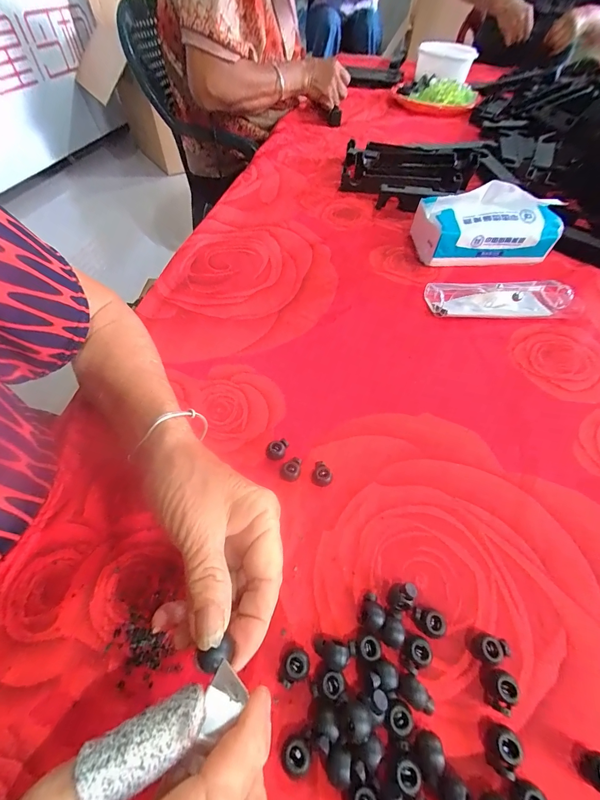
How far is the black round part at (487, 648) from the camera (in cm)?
19.2
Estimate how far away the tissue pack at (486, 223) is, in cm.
41.9
